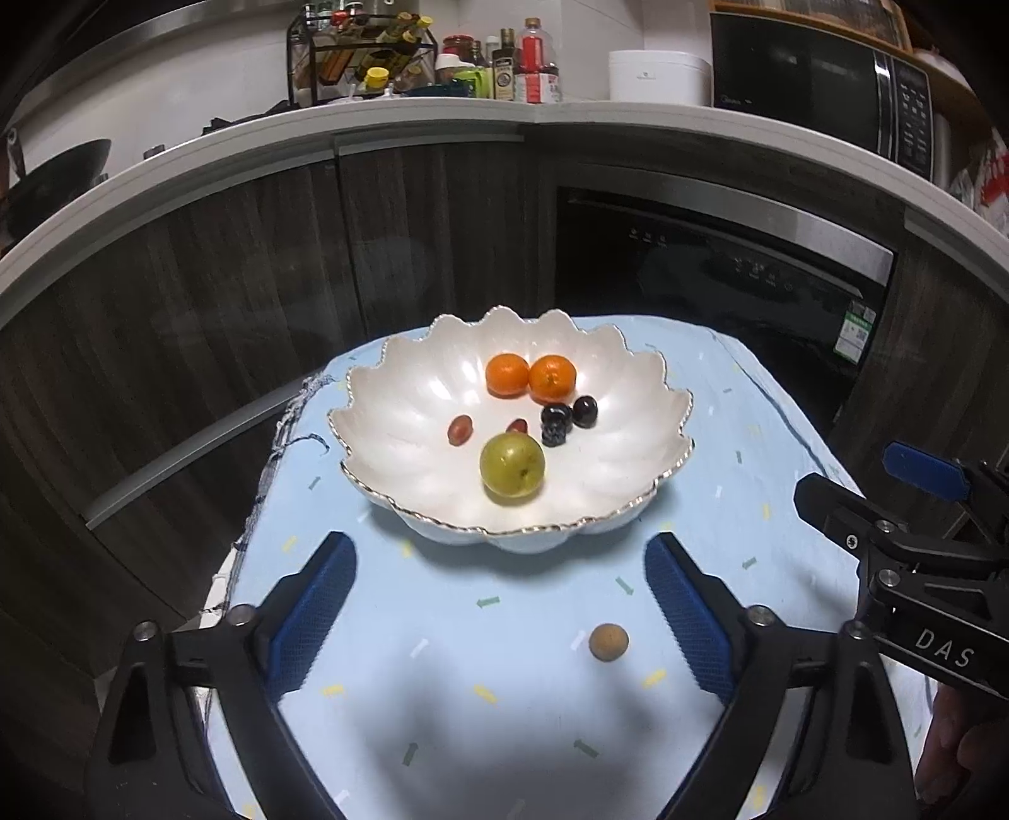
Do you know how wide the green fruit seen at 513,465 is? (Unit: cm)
4.7
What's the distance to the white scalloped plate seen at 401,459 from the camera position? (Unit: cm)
31.8
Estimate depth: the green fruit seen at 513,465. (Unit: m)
0.267
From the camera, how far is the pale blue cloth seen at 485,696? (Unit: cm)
18.4
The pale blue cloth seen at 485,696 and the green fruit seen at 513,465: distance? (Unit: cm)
15.3
